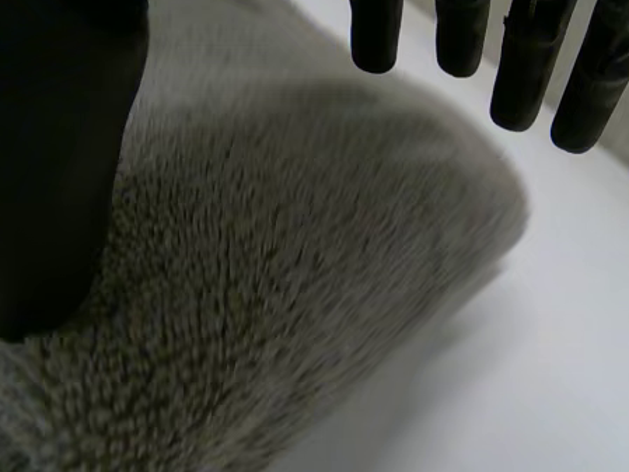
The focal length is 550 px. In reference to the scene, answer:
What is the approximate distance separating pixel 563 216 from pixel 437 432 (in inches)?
10.39

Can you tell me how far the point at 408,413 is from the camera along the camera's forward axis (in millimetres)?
300

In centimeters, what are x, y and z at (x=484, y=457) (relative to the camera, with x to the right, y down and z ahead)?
(9.4, 12.3, 29.3)

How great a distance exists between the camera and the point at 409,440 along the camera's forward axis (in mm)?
289

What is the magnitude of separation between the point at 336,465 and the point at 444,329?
0.390 ft

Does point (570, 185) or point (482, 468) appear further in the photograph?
point (570, 185)

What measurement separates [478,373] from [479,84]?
15.96 inches

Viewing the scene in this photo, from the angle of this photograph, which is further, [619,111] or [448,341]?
[619,111]

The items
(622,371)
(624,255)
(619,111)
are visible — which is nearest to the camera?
(622,371)

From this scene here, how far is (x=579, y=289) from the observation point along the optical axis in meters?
0.41

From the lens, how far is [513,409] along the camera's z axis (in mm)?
320

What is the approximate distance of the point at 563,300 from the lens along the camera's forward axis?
39.6 cm

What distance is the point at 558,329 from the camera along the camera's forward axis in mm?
375

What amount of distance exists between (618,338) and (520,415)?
0.12m

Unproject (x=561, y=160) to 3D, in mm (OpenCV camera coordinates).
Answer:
(248, -76, 543)

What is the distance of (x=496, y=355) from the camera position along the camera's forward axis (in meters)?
0.34

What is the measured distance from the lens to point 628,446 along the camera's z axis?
1.054 feet
